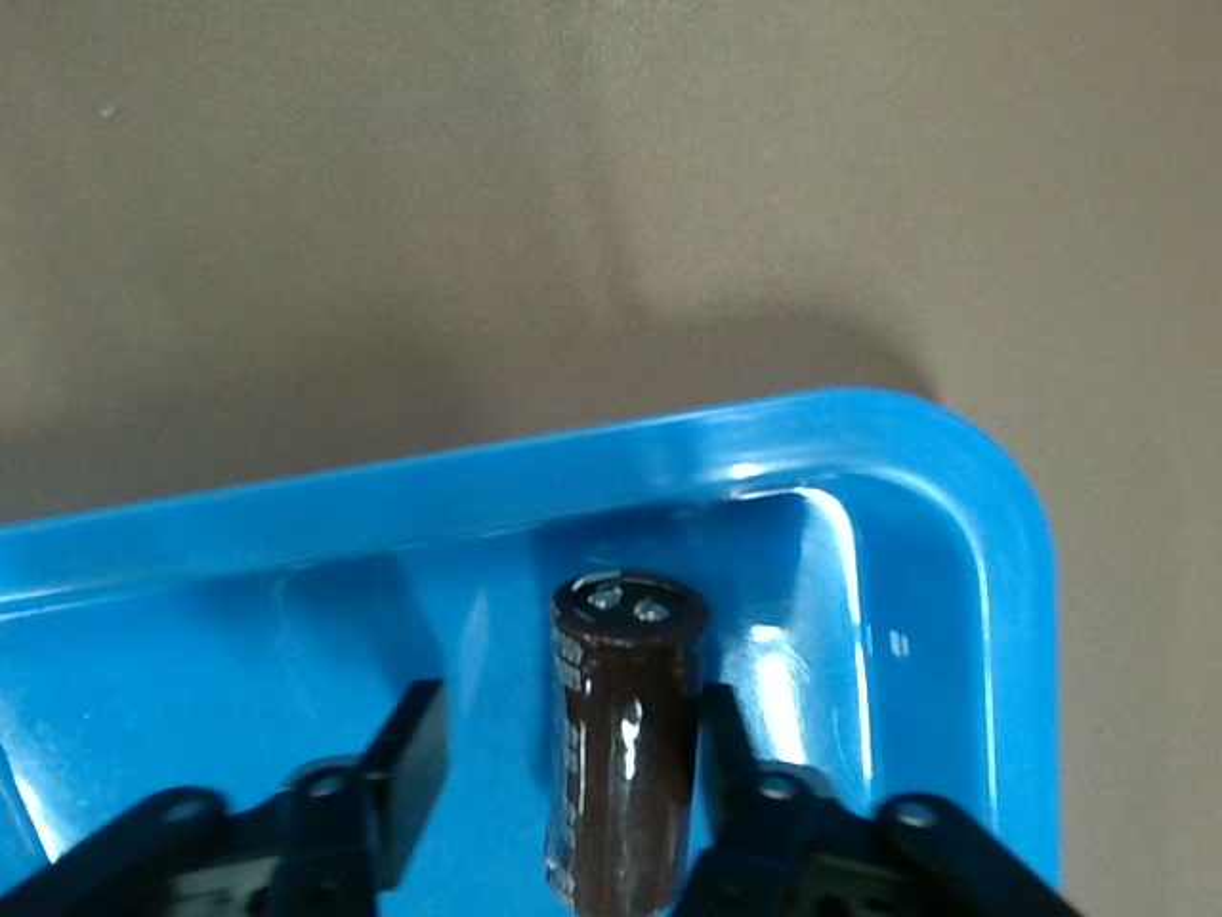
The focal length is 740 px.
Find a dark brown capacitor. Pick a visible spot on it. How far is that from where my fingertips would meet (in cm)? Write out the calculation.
Where the fingertips would meet: pixel (570, 746), depth ≈ 16.4 cm
Dark brown capacitor: pixel (625, 629), depth ≈ 12.8 cm
Forward = object depth - fingertip depth = 12.8 - 16.4 = -3.6 cm
Right of the fingertips ≈ 1.2 cm
Down from the fingertips ≈ -3.4 cm
Total distance = √(forward² + right² + down²) = √((-3.6)² + 1.2² + (-3.4)²) = 5.1 cm
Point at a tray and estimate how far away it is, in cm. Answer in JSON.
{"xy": [222, 639], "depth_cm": 15.7}
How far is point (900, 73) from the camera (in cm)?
13.0
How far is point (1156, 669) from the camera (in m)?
0.161
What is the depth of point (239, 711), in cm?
16.2
